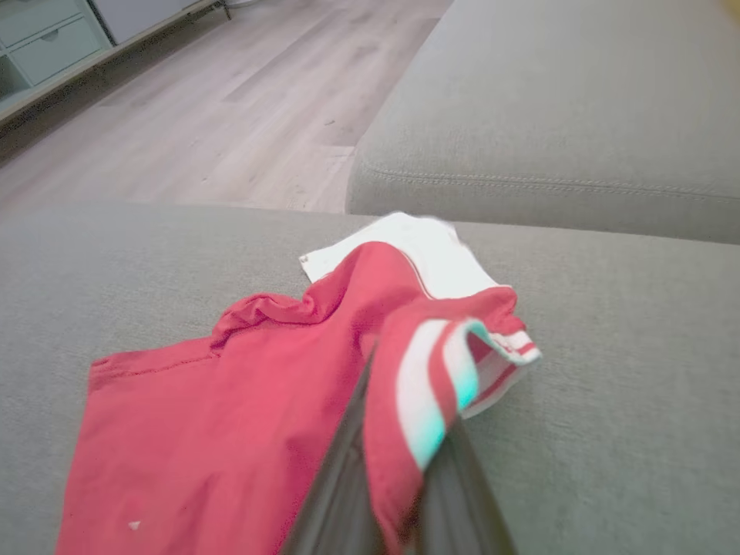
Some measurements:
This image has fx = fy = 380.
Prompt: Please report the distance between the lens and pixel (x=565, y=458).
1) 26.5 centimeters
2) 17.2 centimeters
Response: 2)

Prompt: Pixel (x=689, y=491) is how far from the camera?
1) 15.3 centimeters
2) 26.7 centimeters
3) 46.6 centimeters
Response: 1)

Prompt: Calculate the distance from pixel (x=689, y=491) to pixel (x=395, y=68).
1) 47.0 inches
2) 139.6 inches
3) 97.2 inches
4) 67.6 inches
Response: 4)

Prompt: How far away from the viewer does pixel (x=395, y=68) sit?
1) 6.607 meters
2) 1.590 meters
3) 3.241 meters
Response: 2)

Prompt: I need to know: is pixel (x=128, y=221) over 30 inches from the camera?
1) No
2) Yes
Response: 1)

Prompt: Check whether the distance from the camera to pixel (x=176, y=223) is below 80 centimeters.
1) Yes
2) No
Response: 1)

